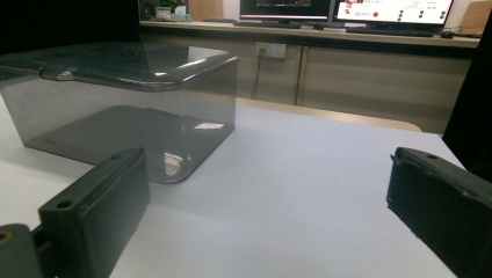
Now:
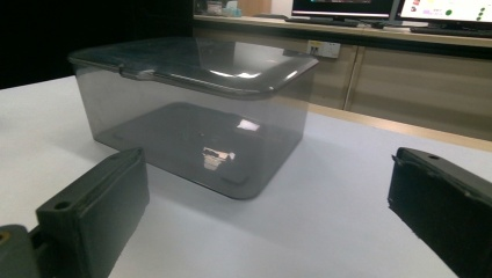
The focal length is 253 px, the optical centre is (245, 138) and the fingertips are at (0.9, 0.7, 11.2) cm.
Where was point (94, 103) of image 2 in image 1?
[20, 109]
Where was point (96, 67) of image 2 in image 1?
[18, 72]
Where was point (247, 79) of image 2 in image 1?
[160, 73]
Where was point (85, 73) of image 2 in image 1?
[8, 79]
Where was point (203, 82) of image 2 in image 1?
[118, 79]
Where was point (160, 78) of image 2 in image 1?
[80, 77]
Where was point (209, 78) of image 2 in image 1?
[125, 74]
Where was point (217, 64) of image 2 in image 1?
[137, 62]
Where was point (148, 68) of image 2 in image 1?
[68, 69]
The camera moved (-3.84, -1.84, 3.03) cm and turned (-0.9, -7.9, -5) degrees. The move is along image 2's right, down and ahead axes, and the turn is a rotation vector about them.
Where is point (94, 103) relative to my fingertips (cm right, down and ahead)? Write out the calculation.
In image 1: (20, 109)
Lens distortion: small, but the parallax is too slight for a reliable depth
Depth ≈ 26.8 cm
Right of the camera = (x - centre x) · depth / focal length = (94 - 245) · 26.8 / 253 = -16.0 cm
Down from the camera = (y - centre y) · depth / focal length = (103 - 138) · 26.8 / 253 = -3.7 cm
Offset = (right, down, depth) - fingertips = (-16.0, -3.7, 26.8) - (0.9, 0.7, 11.2) = (-16.9, -4.4, 15.6) cm
Between the fingers? no
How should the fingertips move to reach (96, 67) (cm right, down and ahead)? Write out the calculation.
In image 1: (18, 72)
Lens distortion: small, but the parallax is too slight for a reliable depth
Depth ≈ 23.9 cm
Right of the camera ≈ -14.2 cm
Down from the camera ≈ -6.8 cm
Offset = (right, down, depth) - fingertips = (-14.2, -6.8, 23.9) - (0.9, 0.7, 11.2) = (-15.1, -7.5, 12.7) cm
Between the fingers? no
